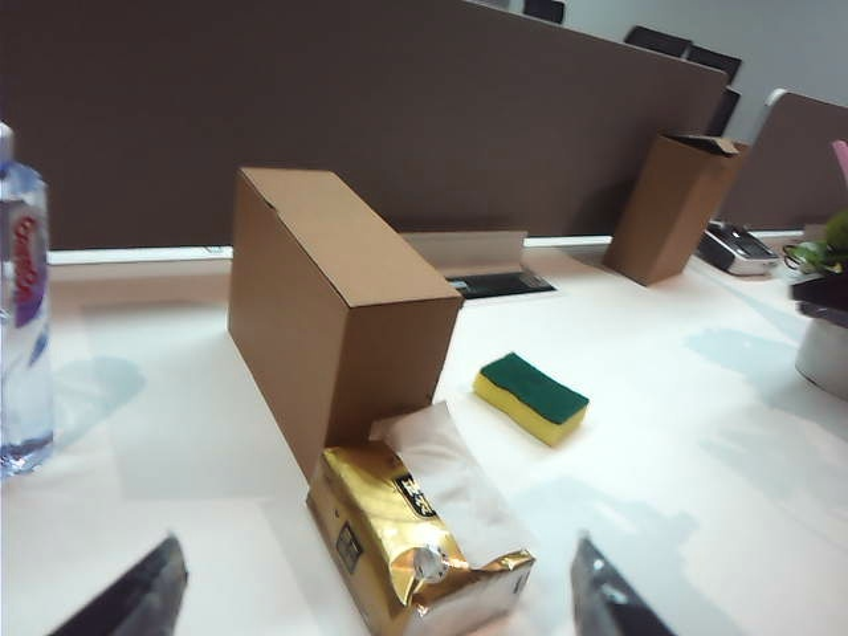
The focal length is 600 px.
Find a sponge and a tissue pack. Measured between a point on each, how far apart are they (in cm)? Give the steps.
Sponge: pixel (533, 395), depth: about 60.9 cm
Tissue pack: pixel (412, 543), depth: about 37.1 cm
Offset in the image plane: about 12.9 cm
Depth offset = 60.9 - 37.1 = 23.8 cm
Straight-line distance = sqrt(offset in the image plane^2 + depth offset^2) = sqrt(12.9^2 + 23.8^2) = 27.1 cm
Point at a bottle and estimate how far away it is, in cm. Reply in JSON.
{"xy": [24, 305], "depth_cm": 35.3}
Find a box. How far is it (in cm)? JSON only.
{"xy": [333, 305], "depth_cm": 39.5}
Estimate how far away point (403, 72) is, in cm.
71.7
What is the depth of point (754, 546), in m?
0.545
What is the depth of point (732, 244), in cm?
125.5
